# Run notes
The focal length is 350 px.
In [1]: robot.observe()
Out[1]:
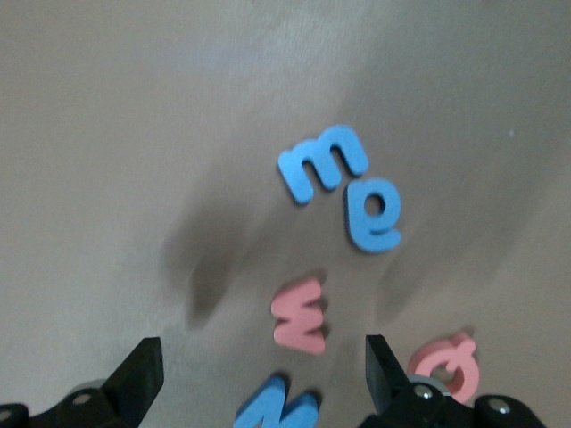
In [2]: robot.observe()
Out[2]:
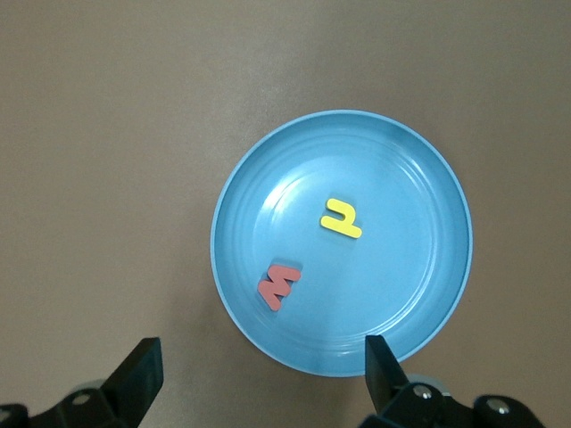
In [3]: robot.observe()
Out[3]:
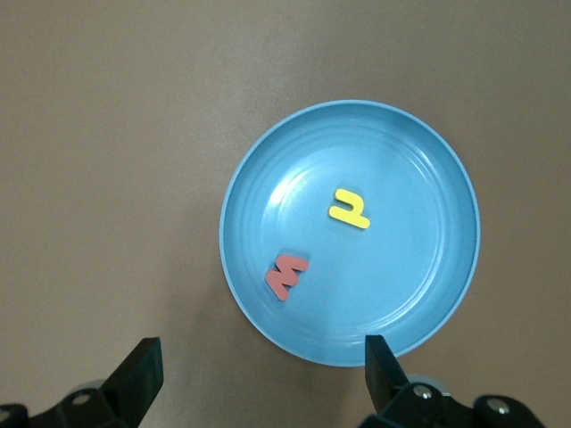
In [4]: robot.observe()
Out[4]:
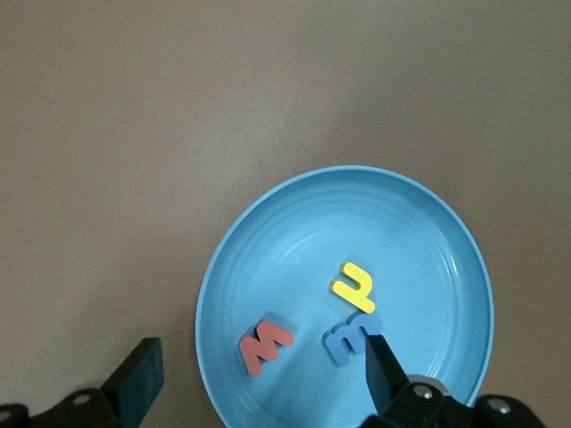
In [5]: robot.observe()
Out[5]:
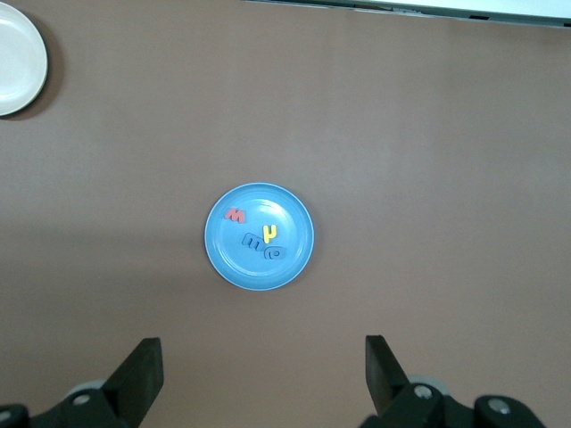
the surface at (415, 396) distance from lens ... 4.0 in
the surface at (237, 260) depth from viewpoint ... 25.4 in
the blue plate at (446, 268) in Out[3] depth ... 10.8 in
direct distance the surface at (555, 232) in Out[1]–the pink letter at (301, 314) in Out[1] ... 5.2 in
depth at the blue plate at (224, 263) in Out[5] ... 25.2 in
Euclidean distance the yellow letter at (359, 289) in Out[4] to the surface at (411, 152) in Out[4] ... 4.3 in
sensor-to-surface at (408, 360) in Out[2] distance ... 11.3 in
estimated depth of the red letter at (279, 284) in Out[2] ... 10.4 in
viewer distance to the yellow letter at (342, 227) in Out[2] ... 10.5 in
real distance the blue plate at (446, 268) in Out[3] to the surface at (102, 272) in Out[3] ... 10.6 in
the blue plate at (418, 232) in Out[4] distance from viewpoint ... 9.6 in
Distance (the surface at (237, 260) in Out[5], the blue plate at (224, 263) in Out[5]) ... 1.0 in
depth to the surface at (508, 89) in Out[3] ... 11.5 in
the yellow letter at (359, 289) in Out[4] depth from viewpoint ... 9.1 in
